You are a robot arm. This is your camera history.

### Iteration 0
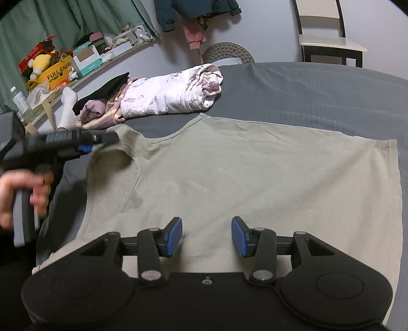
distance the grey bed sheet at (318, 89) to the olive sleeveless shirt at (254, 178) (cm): 25
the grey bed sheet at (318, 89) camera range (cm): 29

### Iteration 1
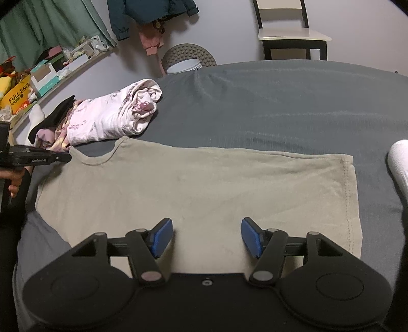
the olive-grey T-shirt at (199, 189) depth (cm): 20
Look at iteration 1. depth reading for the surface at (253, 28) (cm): 110
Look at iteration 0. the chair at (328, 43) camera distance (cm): 73
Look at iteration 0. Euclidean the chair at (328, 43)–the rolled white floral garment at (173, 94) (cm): 105
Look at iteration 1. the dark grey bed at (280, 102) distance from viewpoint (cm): 26
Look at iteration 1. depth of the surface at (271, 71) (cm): 34
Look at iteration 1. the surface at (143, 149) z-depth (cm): 26
